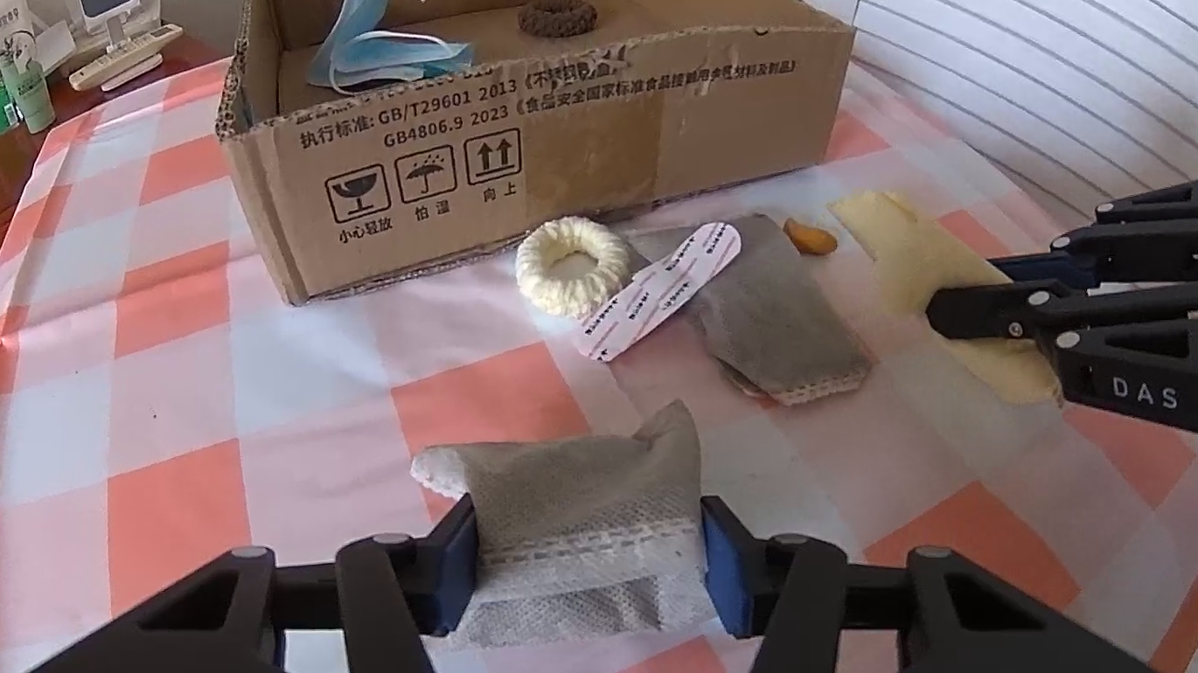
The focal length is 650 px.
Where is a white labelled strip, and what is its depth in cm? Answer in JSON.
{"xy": [663, 288], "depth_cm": 21.9}
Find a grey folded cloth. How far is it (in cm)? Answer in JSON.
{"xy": [584, 498], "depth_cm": 14.0}
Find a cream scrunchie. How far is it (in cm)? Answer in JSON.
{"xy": [573, 268], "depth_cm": 23.2}
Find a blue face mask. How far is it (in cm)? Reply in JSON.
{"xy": [374, 38], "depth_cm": 30.3}
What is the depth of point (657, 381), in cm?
21.4
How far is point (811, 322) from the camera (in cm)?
22.1
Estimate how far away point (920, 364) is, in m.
0.22
